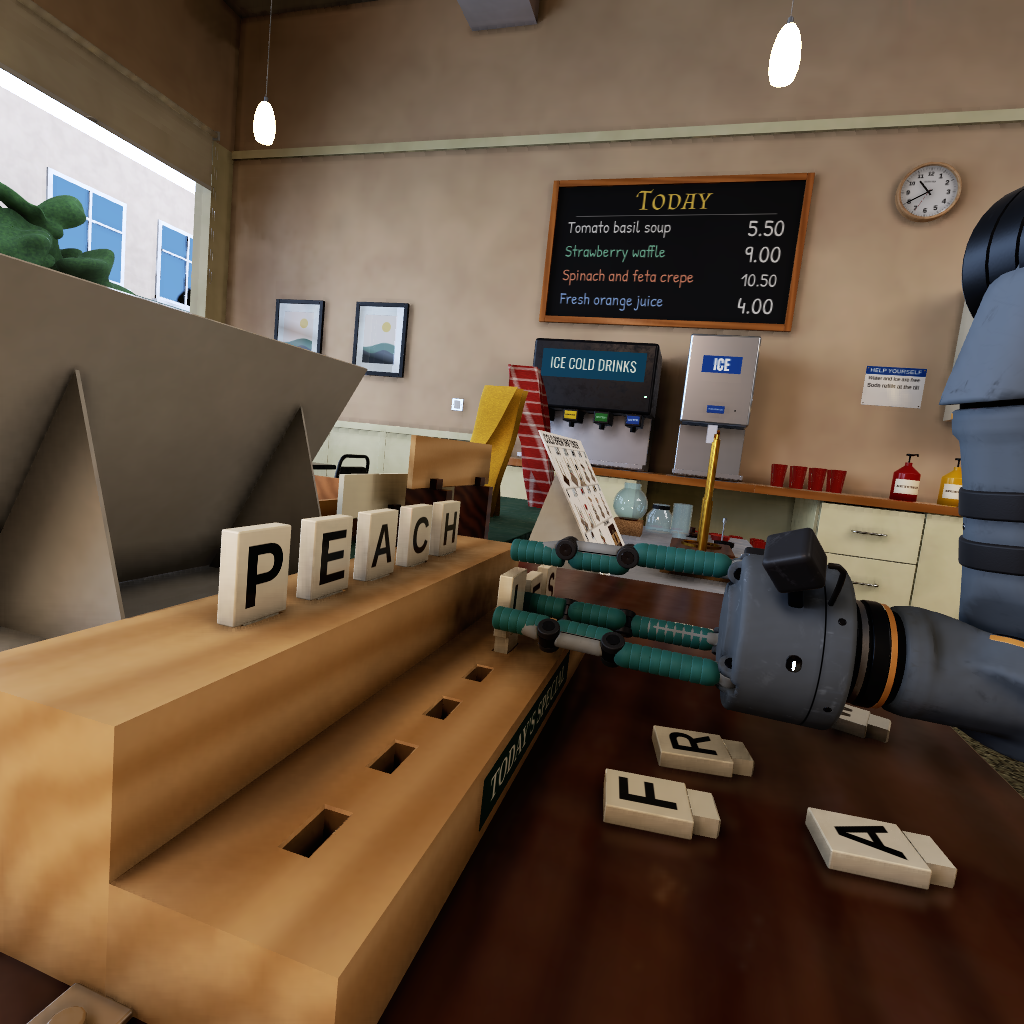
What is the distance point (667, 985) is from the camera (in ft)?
0.674

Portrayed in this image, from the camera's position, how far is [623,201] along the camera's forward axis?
3.633m

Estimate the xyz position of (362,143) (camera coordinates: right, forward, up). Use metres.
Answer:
(-1.071, 4.137, 2.640)

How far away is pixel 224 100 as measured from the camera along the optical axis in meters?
4.310

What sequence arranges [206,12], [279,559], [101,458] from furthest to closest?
[206,12]
[101,458]
[279,559]

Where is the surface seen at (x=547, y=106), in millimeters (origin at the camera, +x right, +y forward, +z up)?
(230, 3741, 2627)

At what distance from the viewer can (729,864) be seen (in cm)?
27.3

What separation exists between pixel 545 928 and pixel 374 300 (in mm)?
4437

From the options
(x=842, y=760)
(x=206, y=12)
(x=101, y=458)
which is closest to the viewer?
(x=842, y=760)

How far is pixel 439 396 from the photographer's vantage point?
4101mm

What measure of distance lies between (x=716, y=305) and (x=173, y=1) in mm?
4099

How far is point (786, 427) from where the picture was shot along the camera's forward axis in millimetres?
3464

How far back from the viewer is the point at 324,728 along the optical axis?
10.94 inches

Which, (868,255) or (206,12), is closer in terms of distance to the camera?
(868,255)

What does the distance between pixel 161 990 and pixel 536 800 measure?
0.588 ft

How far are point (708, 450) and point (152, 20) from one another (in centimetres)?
445.6

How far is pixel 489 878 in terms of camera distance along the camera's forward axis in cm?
24.8

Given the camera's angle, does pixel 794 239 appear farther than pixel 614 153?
No

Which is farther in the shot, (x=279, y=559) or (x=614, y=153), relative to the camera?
(x=614, y=153)

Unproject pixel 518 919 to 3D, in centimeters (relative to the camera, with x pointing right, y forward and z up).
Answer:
(0.3, 22.7, -16.1)

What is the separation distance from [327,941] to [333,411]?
2.074 ft

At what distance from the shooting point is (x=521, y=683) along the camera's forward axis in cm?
35.9

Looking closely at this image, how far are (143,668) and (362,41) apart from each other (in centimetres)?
522.4
